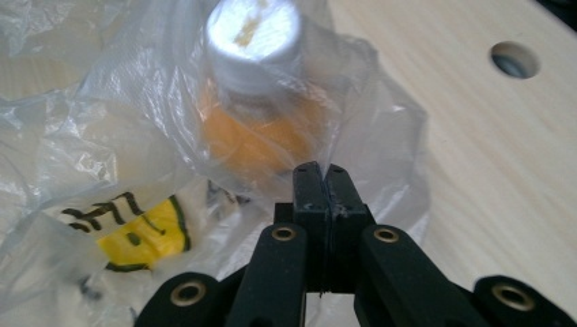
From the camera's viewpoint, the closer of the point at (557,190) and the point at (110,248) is the point at (110,248).
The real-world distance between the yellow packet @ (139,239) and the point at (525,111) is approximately 35.5 centimetres.
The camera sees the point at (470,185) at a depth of 24.6 centimetres.
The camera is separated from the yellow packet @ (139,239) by 21.5 centimetres.
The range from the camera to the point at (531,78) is 29.3 centimetres.
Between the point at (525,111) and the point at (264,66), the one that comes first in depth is the point at (264,66).
